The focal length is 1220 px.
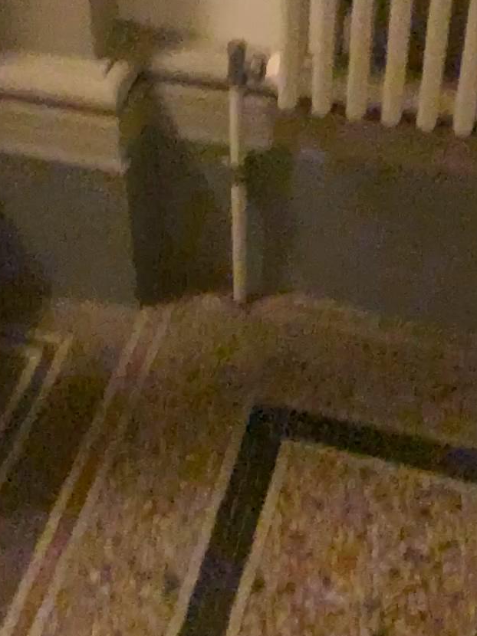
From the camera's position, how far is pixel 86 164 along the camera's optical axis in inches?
69.2

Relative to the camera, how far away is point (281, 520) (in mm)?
1642

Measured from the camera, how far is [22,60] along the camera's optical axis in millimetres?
1681

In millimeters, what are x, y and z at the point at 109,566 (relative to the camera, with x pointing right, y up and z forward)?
(-165, -312, 1596)

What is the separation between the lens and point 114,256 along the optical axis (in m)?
1.88

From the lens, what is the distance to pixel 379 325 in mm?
1893

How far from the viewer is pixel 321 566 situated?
1.60 m

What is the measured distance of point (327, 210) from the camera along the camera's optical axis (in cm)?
184

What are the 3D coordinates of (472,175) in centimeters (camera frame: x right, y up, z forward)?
(33, 20, 172)

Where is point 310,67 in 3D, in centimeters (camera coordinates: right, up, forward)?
(9, 33, 157)

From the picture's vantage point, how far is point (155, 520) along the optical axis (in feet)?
5.39

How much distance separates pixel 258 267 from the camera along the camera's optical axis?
1936 millimetres
